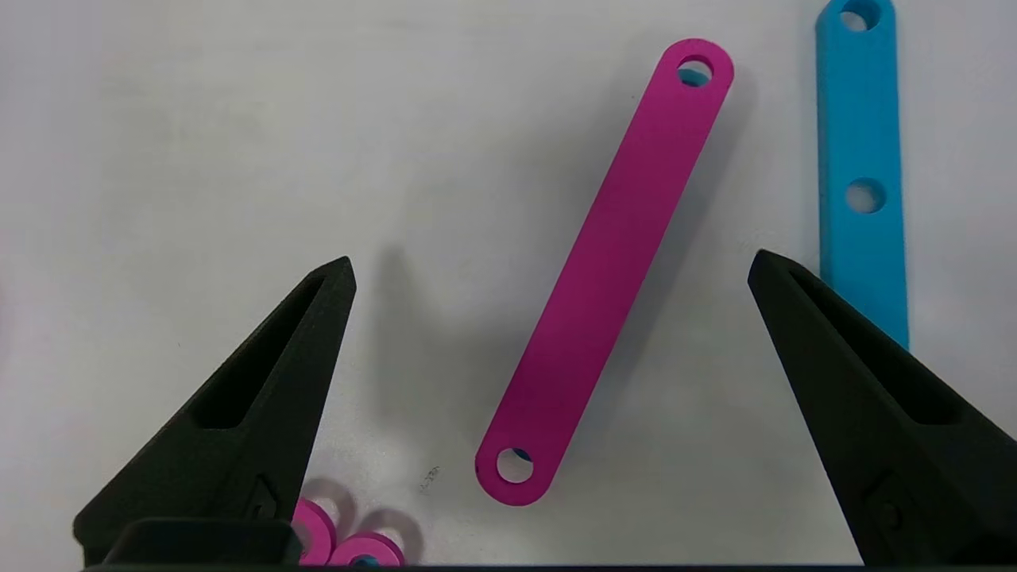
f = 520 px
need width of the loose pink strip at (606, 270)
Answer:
My estimate is 0.020 meters.
